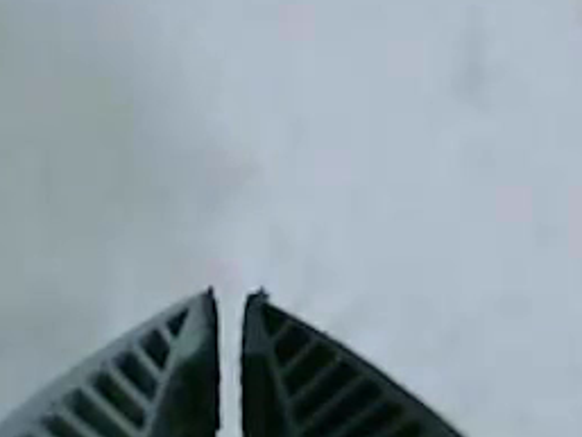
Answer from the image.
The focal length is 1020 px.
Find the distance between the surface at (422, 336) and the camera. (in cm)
Roughly 14.7 centimetres.

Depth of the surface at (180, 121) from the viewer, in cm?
Roughly 14.2 centimetres.

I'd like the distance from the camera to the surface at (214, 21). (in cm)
Roughly 14.1 centimetres.

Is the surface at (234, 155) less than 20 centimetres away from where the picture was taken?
Yes.

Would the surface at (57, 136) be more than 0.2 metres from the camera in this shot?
No.

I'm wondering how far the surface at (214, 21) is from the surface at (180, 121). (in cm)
Roughly 1.5 centimetres.

